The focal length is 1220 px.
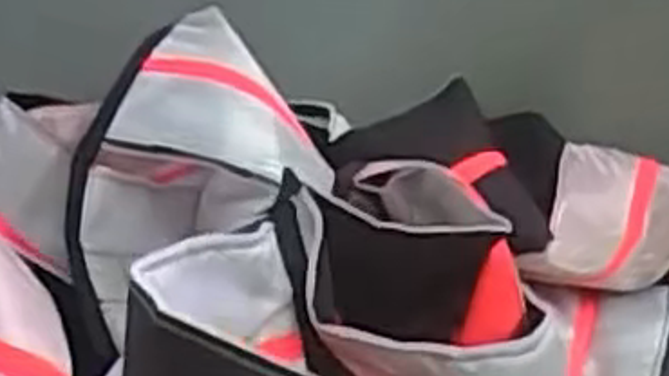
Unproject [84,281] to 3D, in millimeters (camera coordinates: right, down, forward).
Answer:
(-138, 51, 711)

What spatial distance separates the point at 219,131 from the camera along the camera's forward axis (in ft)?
2.37

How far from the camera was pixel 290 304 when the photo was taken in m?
0.59

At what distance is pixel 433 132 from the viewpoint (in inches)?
31.97

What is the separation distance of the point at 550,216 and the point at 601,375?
113 millimetres

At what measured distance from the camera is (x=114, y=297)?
0.72m

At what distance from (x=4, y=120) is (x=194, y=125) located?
0.17 metres

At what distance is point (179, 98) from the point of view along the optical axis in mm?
739

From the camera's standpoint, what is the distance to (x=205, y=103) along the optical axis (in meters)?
0.73

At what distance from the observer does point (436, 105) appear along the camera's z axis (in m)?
0.80

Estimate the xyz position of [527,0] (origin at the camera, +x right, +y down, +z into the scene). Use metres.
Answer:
(0.144, -0.140, 0.898)

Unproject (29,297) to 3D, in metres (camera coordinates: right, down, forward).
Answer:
(-0.165, 0.059, 0.700)

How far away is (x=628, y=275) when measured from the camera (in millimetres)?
856

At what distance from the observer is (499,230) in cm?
63.8

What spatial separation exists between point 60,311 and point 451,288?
0.22 m
